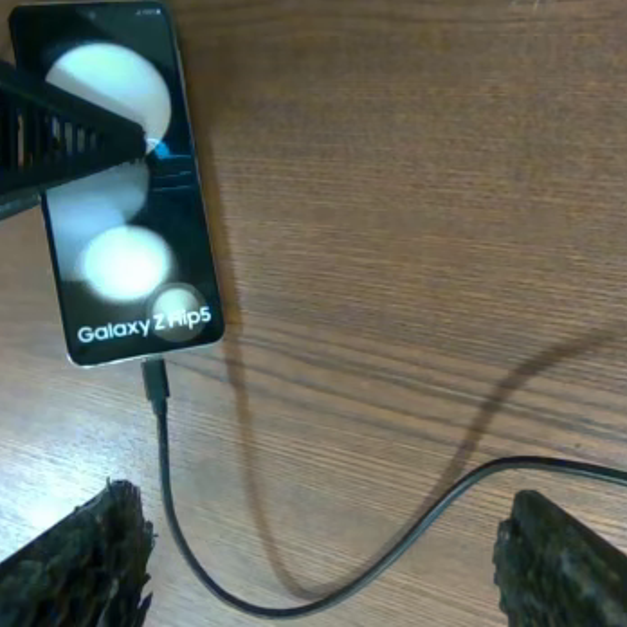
Query: Determine whether the phone at (132, 260) is positioned to the right of the gripper in the frame. Answer yes or no.
Result: No
